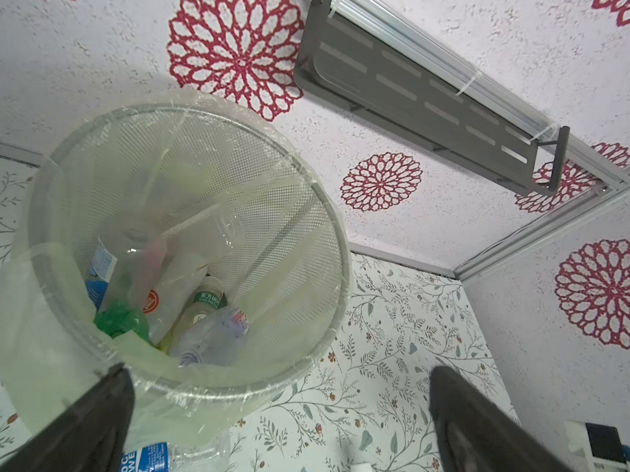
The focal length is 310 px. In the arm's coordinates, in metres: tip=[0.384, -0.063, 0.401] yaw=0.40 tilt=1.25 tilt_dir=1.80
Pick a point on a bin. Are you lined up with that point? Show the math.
Bin: at (330, 239)
Spot straight below the gripper: (142, 471)
Error right in the image ≈ 0.110 m
Error up in the image ≈ 0.173 m
Image right, in the arm's axes = (cos(yaw), sin(yaw)) = (cos(0.40), sin(0.40)) = (0.921, 0.389)
Image up, in the arm's axes = (-sin(yaw), cos(yaw)) = (-0.389, 0.921)
Move = error right · image right + error up · image up = 0.110 · (0.921, 0.389) + 0.173 · (-0.389, 0.921) = (0.034, 0.202) m
New position = tip + move = (0.384, -0.063) + (0.034, 0.202) = (0.418, 0.139) m
Distance to move = √(0.034² + 0.202²) = 0.205 m
Lined up (within 0.02 m)? 0.205 ≥ 0.02, so no
